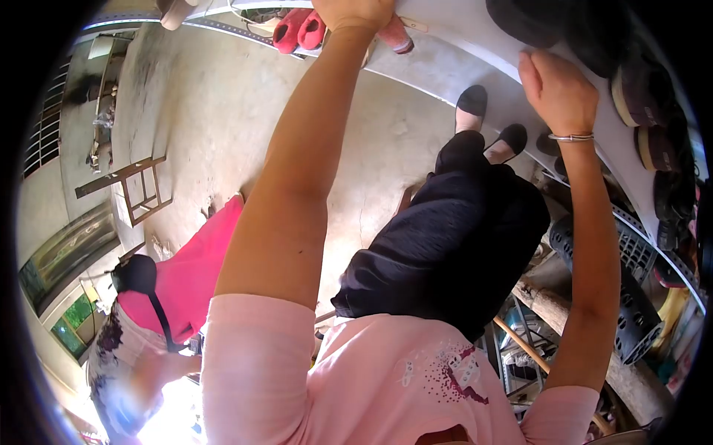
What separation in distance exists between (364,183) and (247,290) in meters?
0.884

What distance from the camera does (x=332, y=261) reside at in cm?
122.0

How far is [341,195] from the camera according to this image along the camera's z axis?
41.13 inches

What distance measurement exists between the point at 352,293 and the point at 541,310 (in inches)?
29.31

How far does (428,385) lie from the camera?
0.589 ft

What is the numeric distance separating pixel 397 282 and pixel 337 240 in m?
0.756

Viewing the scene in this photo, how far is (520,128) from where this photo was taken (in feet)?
1.693

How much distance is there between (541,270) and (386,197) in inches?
35.77

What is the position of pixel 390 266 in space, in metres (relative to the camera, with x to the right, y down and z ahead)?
(0.044, 0.055, 0.418)

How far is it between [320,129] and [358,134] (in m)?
0.796

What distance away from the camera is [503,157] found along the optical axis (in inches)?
23.93

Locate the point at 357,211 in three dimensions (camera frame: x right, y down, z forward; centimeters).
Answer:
(-3.8, -11.5, 104.7)

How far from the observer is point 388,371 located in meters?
0.215

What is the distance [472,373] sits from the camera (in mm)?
209

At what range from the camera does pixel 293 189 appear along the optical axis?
0.148 metres

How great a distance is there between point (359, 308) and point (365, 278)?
65 mm

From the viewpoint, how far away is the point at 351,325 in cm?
38.0

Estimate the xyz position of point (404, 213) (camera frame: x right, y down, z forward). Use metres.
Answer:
(0.069, -0.042, 0.406)
